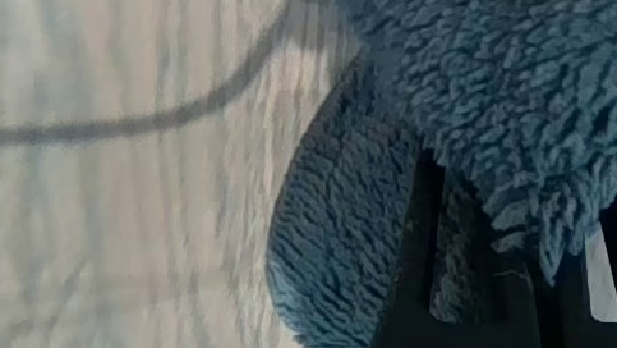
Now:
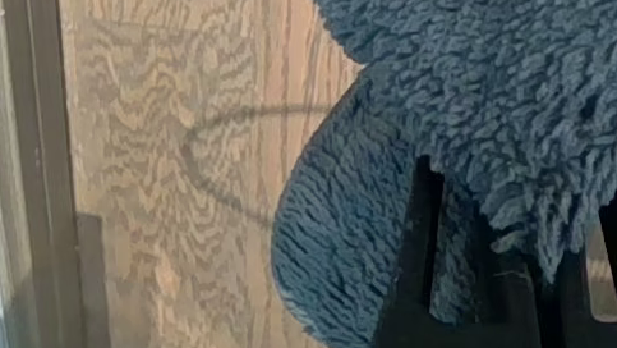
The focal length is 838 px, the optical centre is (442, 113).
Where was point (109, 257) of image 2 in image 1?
out of view
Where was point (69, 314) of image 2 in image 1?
out of view
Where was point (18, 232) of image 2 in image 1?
out of view
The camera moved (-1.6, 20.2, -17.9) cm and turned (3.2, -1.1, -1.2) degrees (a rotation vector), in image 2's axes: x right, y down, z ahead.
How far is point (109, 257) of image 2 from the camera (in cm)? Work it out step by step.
Match in image 1: out of view, so can't triangulate
Depth by eye ≈ 57.7 cm
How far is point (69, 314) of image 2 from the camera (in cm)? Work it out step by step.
Match in image 1: out of view, so can't triangulate
Depth by eye ≈ 57.5 cm
